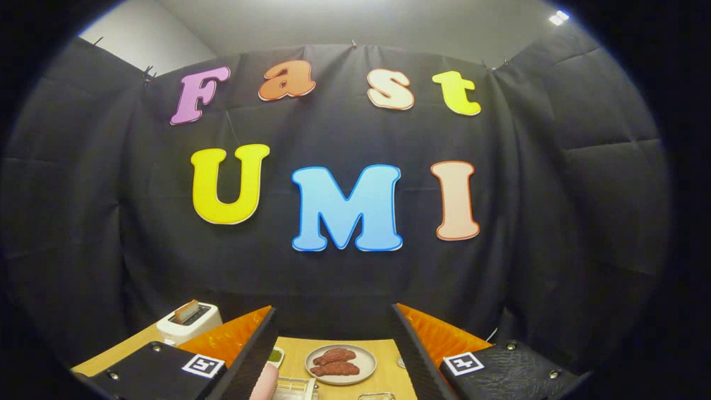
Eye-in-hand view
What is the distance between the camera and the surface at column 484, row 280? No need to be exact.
70 cm
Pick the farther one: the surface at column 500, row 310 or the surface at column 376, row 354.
the surface at column 500, row 310
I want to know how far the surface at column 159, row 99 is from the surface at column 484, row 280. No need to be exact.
161 cm
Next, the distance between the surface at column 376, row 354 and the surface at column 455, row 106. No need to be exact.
103 cm
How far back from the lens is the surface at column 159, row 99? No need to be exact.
66 cm
